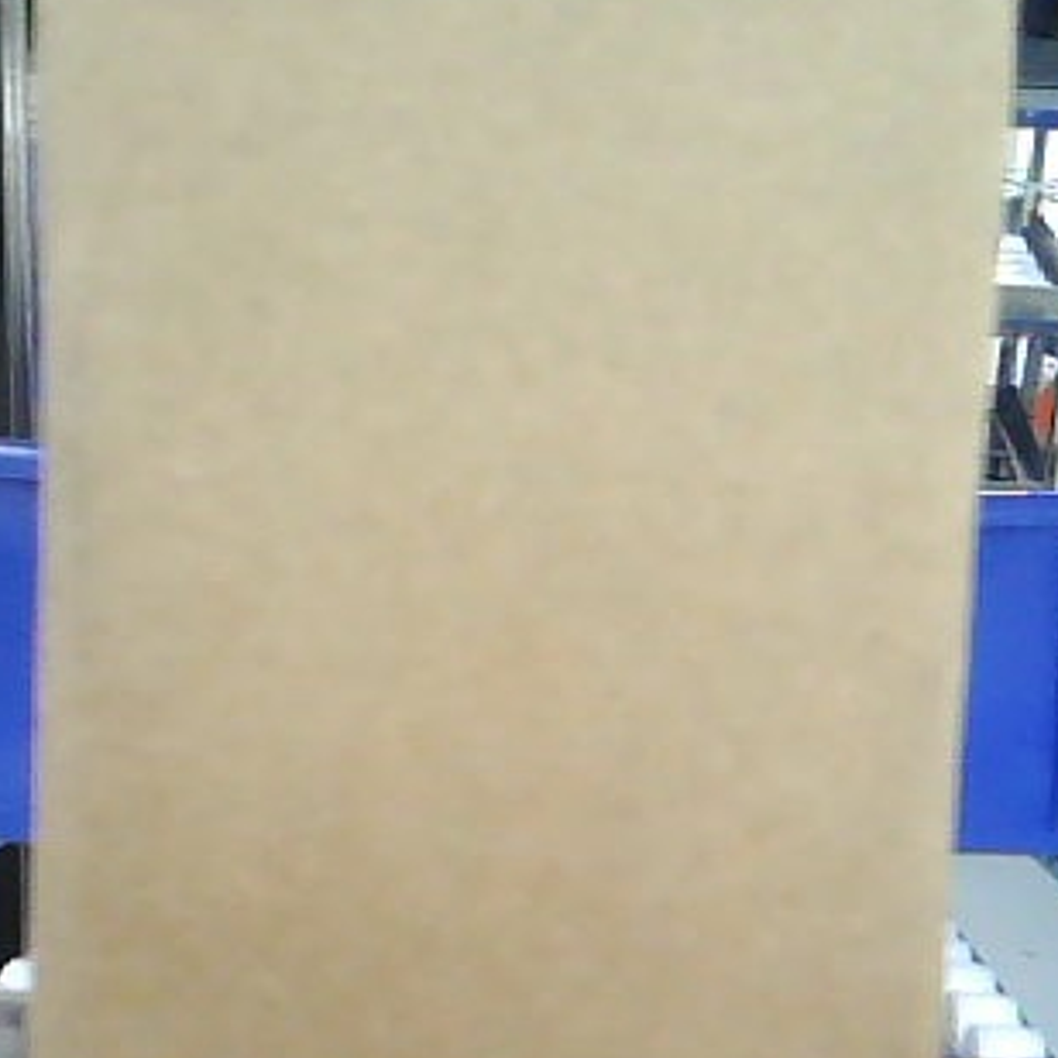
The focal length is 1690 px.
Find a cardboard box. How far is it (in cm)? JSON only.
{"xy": [503, 736], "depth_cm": 8.3}
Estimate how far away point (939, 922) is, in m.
0.085
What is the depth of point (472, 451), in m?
0.081
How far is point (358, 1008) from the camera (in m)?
0.085
